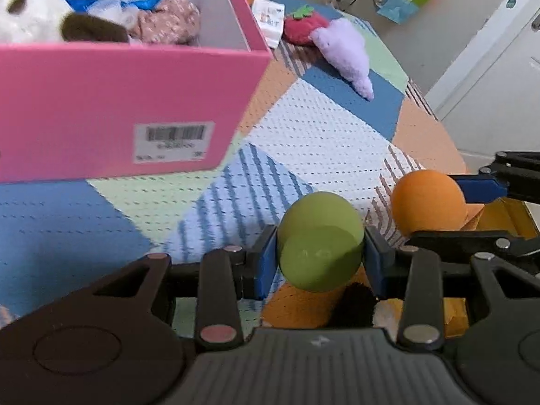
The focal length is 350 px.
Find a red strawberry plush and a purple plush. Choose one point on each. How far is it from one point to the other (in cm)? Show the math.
Red strawberry plush: pixel (302, 27), depth ≈ 39.8 cm
Purple plush: pixel (346, 50), depth ≈ 37.7 cm
Gap in the image plane ≈ 6.2 cm
Depth gap = 39.8 - 37.7 = 2.1 cm
Total distance = √(gap in the image plane² + depth gap²) = √(6.2² + 2.1²) = 6.5 cm
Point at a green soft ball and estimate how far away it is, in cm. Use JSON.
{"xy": [321, 240], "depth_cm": 13.5}
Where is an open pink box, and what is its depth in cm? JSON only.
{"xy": [82, 108], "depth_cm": 14.5}
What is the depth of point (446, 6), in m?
0.90
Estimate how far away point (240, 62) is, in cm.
17.2
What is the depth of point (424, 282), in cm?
8.3
